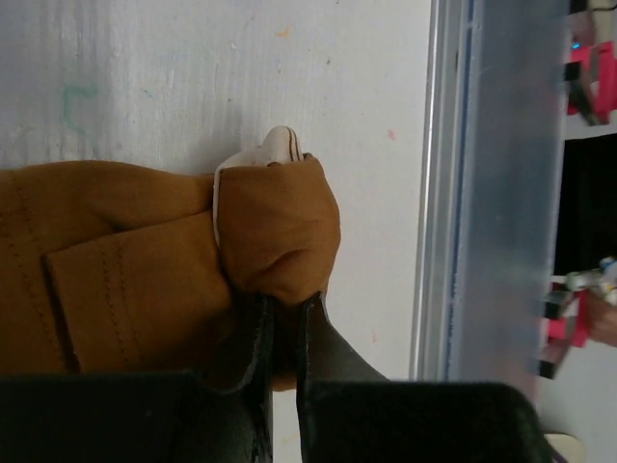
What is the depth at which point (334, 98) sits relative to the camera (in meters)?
0.192

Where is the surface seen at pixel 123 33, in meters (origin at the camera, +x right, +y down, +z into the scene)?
(-0.058, -0.061, 0.113)

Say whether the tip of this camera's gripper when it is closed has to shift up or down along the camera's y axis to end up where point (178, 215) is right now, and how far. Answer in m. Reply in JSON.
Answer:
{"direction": "up", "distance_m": 0.030}

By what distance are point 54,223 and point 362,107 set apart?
0.165 metres

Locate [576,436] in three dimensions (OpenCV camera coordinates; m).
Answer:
(1.161, 0.894, 1.647)

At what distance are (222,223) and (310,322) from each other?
45 millimetres

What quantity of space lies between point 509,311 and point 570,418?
163.0cm

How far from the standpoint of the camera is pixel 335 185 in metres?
0.198

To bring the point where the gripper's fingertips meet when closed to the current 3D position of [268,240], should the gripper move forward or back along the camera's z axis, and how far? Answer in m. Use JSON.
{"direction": "back", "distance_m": 0.027}

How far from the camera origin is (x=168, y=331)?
0.376ft

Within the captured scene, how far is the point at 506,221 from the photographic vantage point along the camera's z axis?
1.431 ft

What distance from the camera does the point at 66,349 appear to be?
0.100 metres

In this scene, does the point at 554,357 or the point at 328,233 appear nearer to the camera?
the point at 328,233

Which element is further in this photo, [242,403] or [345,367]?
[345,367]

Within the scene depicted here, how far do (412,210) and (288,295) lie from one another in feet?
0.551

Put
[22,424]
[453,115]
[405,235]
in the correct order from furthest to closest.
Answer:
[453,115], [405,235], [22,424]

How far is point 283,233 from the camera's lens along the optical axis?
0.397ft

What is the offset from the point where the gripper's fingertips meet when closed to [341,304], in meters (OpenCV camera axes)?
(0.023, 0.015, 0.063)

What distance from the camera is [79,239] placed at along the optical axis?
10.2 centimetres

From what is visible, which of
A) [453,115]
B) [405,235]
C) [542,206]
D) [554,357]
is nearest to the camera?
[405,235]

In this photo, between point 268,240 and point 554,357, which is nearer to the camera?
point 268,240

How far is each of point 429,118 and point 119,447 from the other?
28.4 cm

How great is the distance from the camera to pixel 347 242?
0.211 metres

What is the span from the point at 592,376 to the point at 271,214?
77.94 inches

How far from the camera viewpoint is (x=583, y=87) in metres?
0.694

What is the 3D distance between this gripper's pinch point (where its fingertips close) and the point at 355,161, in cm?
9.5

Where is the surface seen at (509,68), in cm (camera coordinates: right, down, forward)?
(21.5, -18.4, 41.1)
